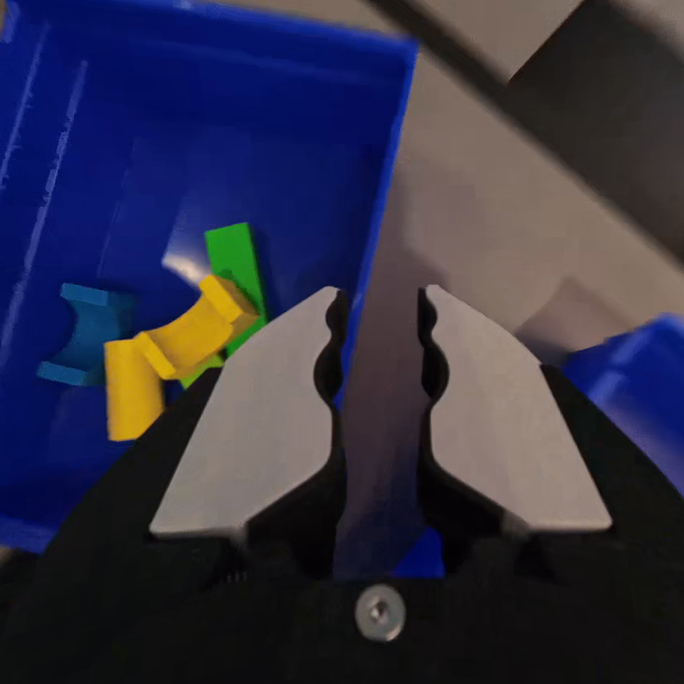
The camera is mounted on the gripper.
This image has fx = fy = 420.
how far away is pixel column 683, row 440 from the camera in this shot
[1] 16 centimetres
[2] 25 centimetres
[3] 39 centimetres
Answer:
[2]
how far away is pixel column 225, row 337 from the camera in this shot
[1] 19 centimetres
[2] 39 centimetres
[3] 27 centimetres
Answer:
[3]
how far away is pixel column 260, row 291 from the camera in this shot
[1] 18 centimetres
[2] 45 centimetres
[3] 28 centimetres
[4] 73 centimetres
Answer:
[3]
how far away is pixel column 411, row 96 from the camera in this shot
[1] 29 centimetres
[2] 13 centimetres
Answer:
[1]
